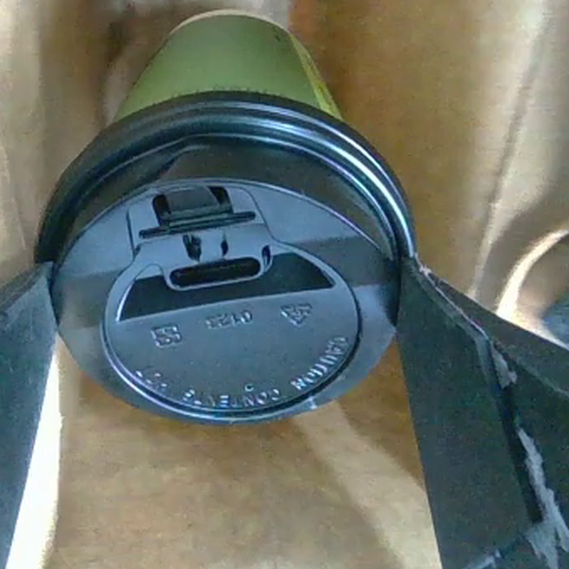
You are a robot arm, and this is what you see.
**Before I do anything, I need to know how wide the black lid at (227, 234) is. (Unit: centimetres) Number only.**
7.5

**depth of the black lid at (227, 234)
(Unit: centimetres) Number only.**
12.8

